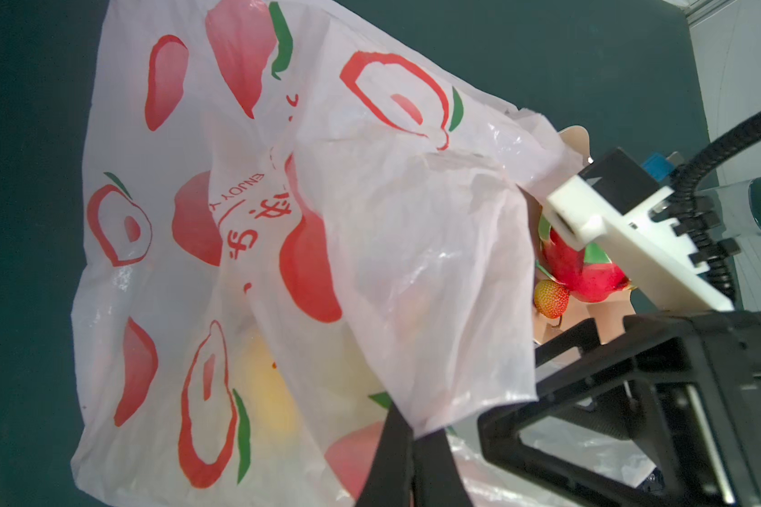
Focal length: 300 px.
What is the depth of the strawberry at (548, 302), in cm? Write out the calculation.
Physical size: about 3.8 cm
Edges: (543, 314), (557, 282)
Apparent size = sqrt((557 - 543)^2 + (314 - 282)^2) = 35 px
Distance = focal length * physical size / apparent size = 300 * 3.8 / 35 = 32.6 cm
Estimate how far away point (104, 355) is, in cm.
21.4
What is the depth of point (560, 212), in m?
0.151
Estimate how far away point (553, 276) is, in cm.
35.6
